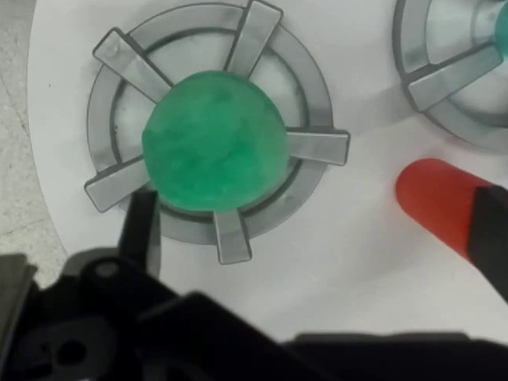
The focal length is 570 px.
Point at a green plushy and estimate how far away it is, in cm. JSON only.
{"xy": [215, 140], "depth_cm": 26.9}
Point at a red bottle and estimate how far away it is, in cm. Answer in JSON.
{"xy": [435, 204], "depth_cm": 26.4}
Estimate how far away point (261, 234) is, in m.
0.310
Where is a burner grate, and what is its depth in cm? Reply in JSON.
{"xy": [319, 145], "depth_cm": 28.6}
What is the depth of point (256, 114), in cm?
27.5
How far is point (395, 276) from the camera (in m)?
0.320
